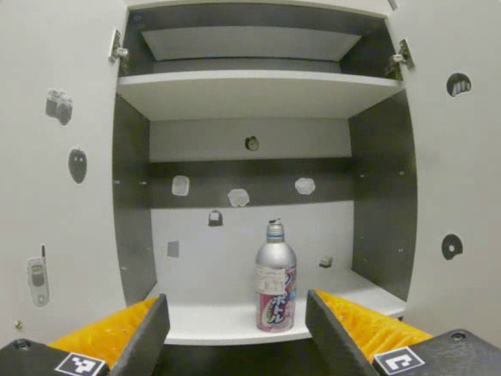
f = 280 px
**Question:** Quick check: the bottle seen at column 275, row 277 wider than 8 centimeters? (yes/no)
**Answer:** no

